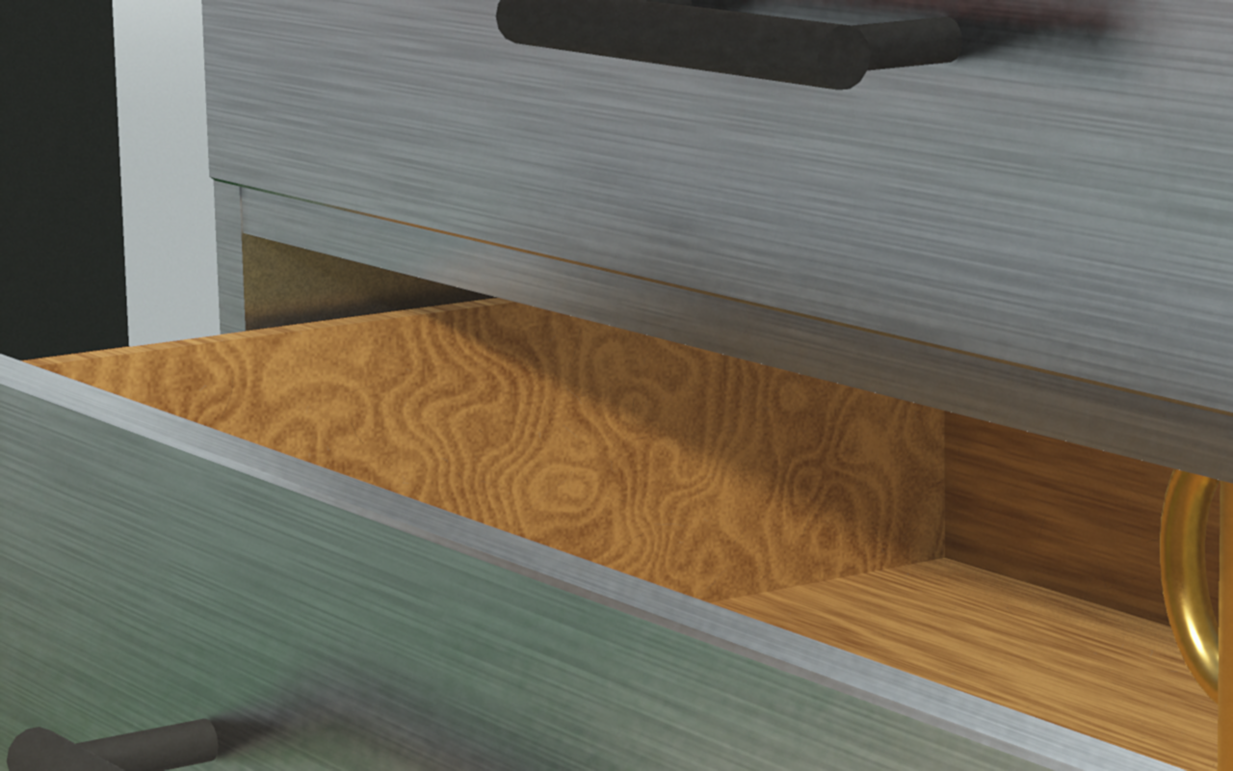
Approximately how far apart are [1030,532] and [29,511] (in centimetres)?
34.0

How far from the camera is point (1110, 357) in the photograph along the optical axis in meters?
0.618

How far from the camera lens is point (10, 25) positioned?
3131mm

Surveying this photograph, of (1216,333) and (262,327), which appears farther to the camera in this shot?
(262,327)

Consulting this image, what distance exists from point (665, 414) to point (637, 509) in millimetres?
25

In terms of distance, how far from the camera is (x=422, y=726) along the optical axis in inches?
24.00

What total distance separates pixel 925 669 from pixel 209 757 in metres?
0.278

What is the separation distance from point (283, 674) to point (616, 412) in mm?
311

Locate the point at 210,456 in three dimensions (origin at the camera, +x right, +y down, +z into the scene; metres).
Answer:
(-0.073, 0.013, 0.664)

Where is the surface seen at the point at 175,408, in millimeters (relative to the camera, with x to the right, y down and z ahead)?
(-105, 5, 881)

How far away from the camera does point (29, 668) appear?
0.744 metres

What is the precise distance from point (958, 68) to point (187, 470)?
157 millimetres

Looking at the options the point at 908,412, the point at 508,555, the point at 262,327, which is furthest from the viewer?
the point at 908,412

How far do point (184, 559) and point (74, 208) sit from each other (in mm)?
2612

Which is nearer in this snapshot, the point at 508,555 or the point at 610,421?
the point at 508,555

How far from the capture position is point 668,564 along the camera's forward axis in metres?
0.968

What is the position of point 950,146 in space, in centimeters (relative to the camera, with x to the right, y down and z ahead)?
(5.8, -4.2, 64.7)

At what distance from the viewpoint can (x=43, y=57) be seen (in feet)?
10.458

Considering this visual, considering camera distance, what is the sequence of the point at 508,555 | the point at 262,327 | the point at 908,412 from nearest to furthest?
the point at 508,555, the point at 262,327, the point at 908,412

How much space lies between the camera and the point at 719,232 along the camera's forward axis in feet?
2.330

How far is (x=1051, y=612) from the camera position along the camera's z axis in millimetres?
960

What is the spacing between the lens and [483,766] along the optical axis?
59.4cm

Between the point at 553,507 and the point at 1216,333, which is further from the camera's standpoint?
the point at 553,507
